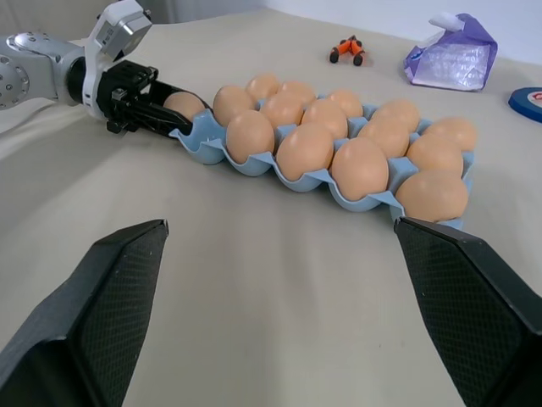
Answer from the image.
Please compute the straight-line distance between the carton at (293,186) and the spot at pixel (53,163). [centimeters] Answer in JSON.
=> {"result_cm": 22.7}
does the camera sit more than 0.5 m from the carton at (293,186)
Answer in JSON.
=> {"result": false}
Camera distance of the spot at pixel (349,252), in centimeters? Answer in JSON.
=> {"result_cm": 23.1}
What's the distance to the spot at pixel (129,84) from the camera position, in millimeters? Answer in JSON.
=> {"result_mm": 317}
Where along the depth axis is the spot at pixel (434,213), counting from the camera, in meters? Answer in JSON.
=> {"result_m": 0.230}
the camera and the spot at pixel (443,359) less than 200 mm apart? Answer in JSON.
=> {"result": true}
